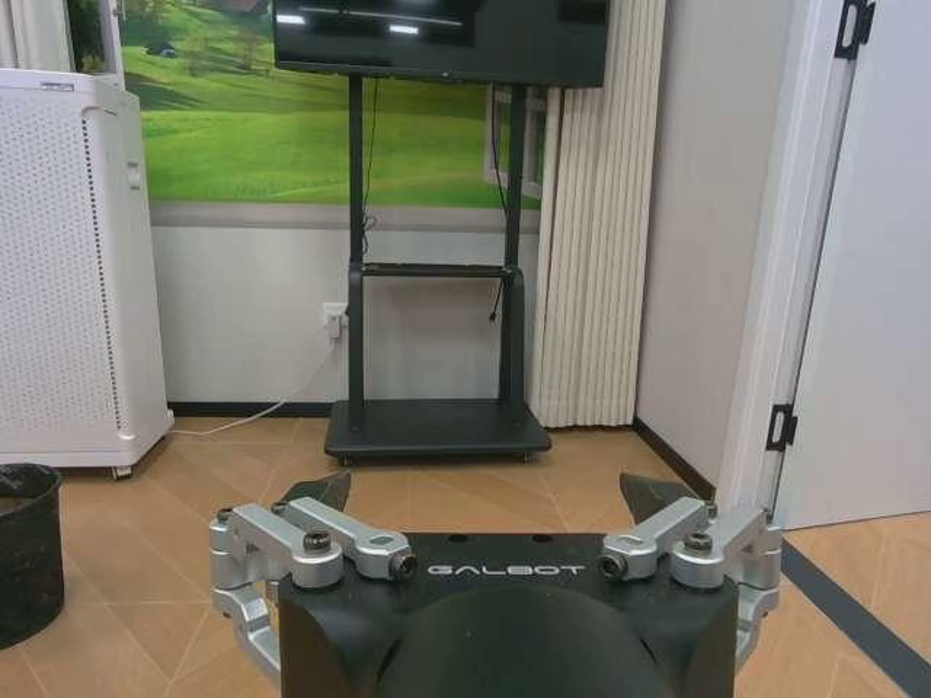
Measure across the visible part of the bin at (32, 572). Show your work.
Real size ≈ 31.9 cm
Edge pixels: (32, 464), (32, 636)
Size in the image = 636 - 464 = 172 px
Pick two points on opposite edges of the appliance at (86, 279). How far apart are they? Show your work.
Real size ≈ 99.5 cm
Edge pixels: (86, 74), (86, 467)
Size in the image = 467 - 74 = 393 px
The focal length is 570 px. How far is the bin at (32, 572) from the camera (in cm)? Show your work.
Depth = focal length × real size / size in the image = 570 × 31.9 / 172 = 105.7 cm
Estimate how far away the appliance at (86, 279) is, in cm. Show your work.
Depth = focal length × real size / size in the image = 570 × 99.5 / 393 = 144.3 cm
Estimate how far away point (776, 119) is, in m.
1.300
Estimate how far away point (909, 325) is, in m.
1.389
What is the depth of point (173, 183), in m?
1.867
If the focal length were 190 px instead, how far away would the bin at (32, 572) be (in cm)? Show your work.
Depth = focal length × real size / size in the image = 190 × 31.9 / 172 = 35.2 cm
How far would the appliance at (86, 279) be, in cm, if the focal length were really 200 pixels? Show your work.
Depth = focal length × real size / size in the image = 200 × 99.5 / 393 = 50.6 cm
